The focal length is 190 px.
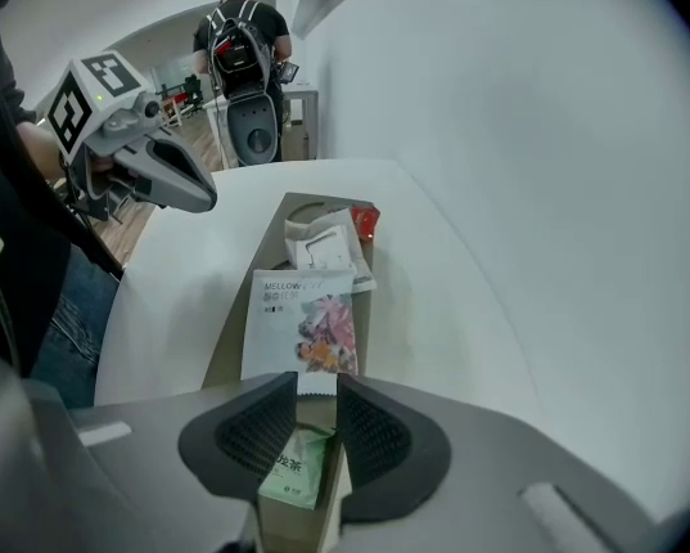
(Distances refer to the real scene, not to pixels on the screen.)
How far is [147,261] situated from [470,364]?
0.515 metres

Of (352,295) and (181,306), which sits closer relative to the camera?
(352,295)

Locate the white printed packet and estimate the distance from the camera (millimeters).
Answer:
(300, 322), 138 millimeters

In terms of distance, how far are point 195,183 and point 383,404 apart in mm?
228

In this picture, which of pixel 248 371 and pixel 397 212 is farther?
pixel 397 212

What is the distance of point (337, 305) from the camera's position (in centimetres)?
14.6

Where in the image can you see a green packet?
(292, 471)

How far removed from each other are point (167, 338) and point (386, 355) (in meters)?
0.273

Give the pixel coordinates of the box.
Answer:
(229, 335)

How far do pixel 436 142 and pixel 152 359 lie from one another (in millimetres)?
605

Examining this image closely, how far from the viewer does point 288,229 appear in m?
0.180

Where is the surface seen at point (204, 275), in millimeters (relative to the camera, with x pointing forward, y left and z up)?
(236, 200, 1)

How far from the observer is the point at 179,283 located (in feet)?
0.734

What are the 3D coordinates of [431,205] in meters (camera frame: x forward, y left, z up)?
(0.380, -0.181, 0.147)

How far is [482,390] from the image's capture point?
0.196 m

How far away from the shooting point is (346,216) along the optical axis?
18.6 centimetres

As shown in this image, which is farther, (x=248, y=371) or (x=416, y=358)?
(x=416, y=358)

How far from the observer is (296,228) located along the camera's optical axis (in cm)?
17.9

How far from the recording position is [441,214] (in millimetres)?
367

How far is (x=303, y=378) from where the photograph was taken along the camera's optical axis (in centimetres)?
12.2
